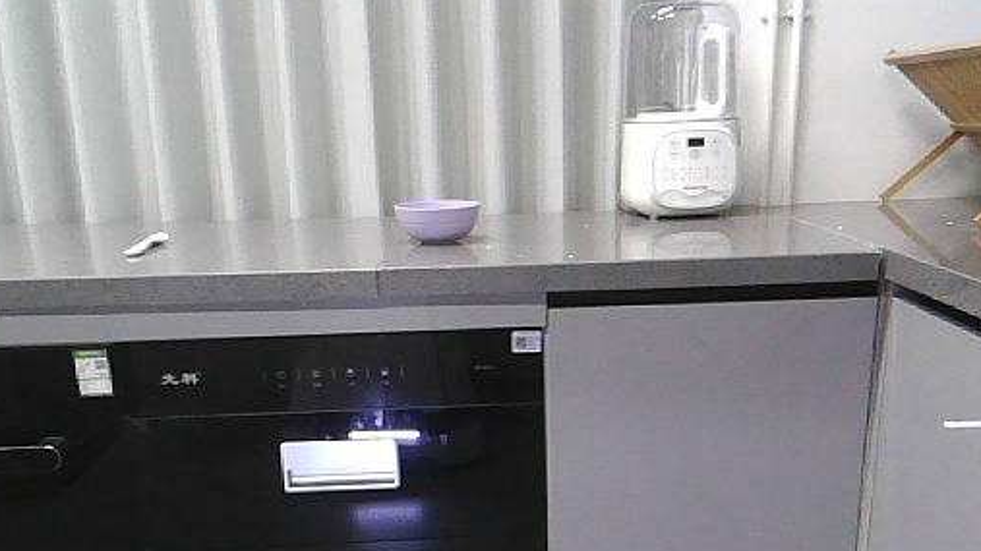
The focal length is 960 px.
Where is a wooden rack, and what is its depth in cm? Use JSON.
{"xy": [978, 87], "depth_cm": 156.9}
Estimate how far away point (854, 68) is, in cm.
184.7
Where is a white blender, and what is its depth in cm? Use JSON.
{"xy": [682, 113], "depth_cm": 169.4}
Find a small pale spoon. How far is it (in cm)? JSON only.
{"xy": [148, 244], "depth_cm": 150.8}
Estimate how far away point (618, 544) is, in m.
1.390
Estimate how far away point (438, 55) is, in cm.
182.1
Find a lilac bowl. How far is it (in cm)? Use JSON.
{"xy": [438, 217], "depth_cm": 144.2}
